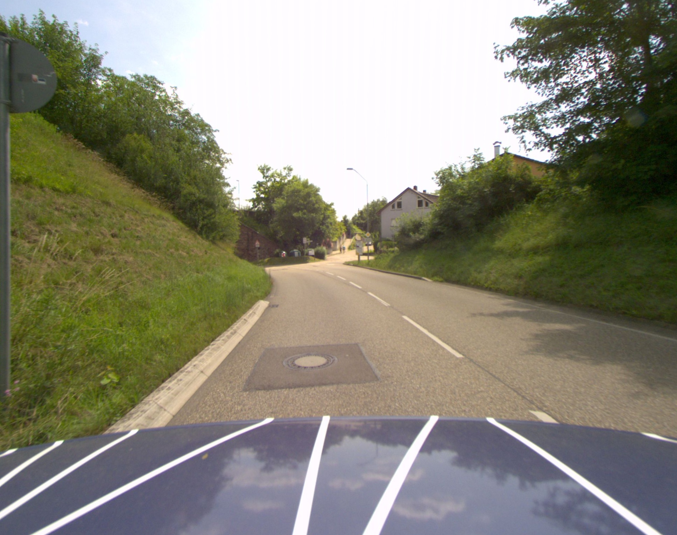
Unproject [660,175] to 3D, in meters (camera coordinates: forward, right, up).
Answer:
(9.02, 8.79, 2.53)

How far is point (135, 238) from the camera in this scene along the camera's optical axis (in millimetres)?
9105

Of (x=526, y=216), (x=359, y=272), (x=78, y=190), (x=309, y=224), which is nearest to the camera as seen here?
(x=78, y=190)

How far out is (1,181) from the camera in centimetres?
635

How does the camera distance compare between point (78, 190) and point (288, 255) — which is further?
point (288, 255)

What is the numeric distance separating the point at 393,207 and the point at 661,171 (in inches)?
1952

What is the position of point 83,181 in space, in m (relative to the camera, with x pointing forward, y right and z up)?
(10.12, -8.42, 2.83)

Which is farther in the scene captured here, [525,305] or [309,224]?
[309,224]

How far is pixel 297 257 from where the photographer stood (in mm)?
46330

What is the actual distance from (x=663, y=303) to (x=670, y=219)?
9.58 ft

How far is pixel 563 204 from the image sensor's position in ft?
43.4

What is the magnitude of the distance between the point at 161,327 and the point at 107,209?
280 inches

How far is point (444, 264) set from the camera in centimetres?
1742

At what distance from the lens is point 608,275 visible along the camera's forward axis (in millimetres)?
8267

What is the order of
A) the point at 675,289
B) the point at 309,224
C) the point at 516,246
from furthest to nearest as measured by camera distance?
1. the point at 309,224
2. the point at 516,246
3. the point at 675,289

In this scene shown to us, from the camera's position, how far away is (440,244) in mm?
20102

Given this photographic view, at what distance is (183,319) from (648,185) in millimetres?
13326

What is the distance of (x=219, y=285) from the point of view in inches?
387

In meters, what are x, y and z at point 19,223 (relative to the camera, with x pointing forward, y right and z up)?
(5.76, -6.02, 0.84)

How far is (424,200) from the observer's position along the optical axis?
2091 inches

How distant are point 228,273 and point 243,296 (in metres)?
2.97

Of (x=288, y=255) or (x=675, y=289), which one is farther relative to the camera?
(x=288, y=255)

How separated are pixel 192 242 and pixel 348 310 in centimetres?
880
